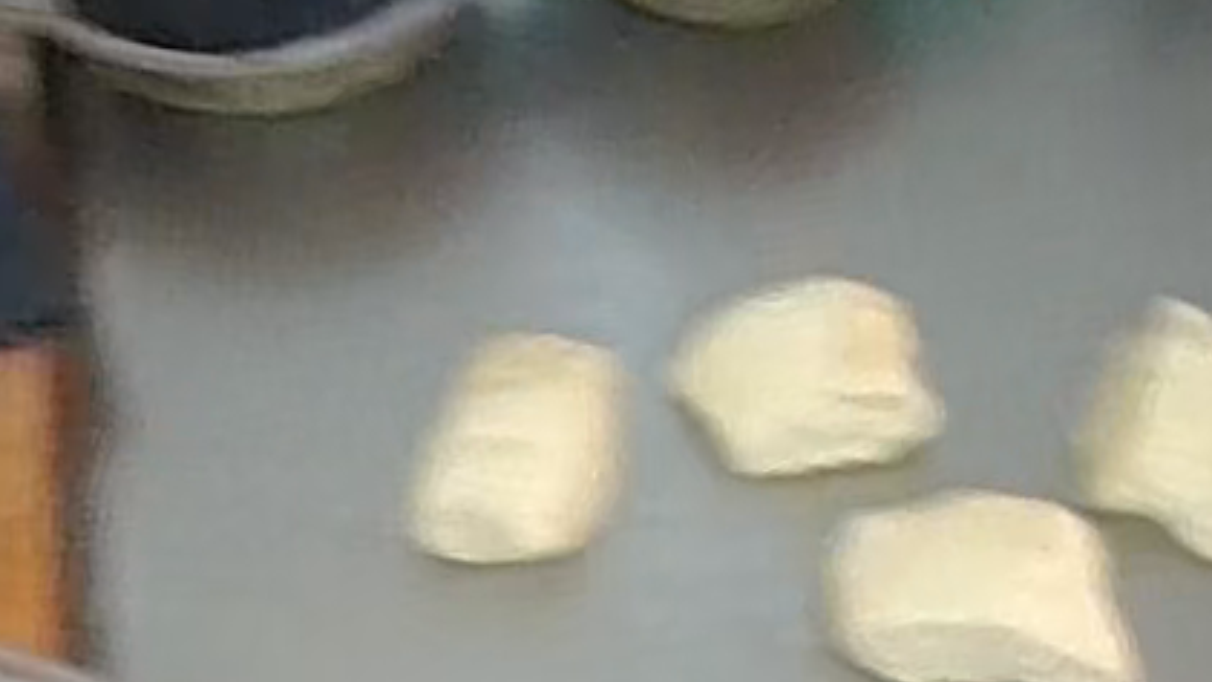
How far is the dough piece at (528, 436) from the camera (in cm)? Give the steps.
Opposite edges: (518, 332), (518, 565)
Real size ≈ 7.3 cm
Size in pixels = 565 - 332 = 233 px
Focal length ≈ 1840 px
Depth = focal length * real size / size in pixels = 1840 * 7.3 / 233 = 57.6 cm
